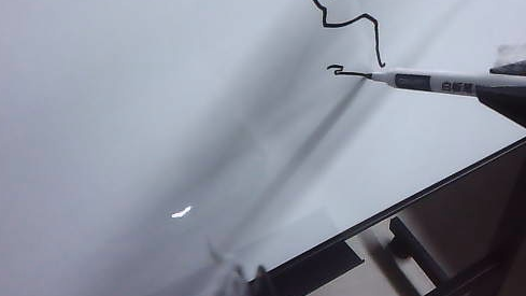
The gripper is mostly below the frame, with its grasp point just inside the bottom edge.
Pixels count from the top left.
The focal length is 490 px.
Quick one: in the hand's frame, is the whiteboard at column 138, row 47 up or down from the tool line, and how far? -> 29 mm down
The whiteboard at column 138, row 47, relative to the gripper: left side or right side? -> left
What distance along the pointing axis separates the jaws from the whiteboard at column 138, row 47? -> 176 mm
